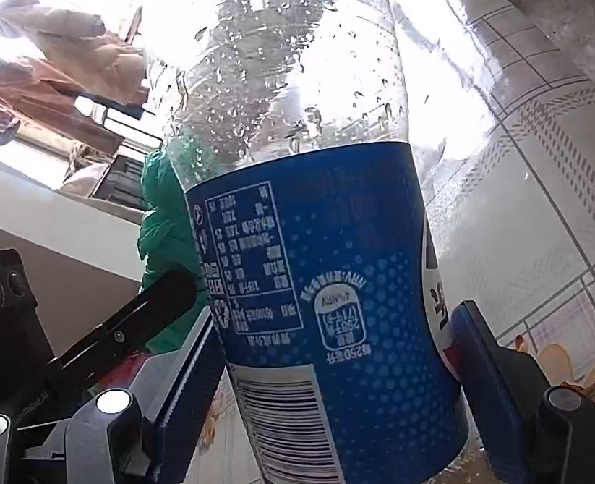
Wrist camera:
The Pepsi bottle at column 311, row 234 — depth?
0.090 meters
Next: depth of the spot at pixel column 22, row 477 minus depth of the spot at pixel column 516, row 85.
-0.122 meters
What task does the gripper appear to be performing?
Grasping a bottle
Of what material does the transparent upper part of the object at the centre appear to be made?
Clear plastic
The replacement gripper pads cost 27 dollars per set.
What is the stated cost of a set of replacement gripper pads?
27 dollars
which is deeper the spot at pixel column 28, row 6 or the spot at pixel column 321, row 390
The spot at pixel column 28, row 6
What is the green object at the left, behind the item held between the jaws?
It appears to be a crumpled green plastic bag.
